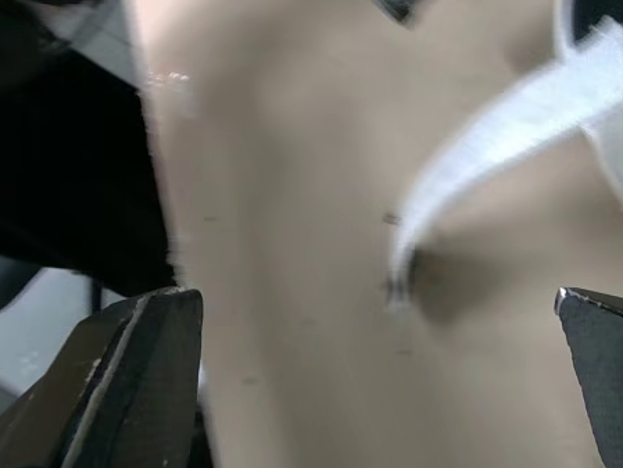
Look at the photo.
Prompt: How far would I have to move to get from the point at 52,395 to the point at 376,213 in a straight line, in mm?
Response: 145mm

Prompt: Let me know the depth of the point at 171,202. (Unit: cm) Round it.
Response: 27cm

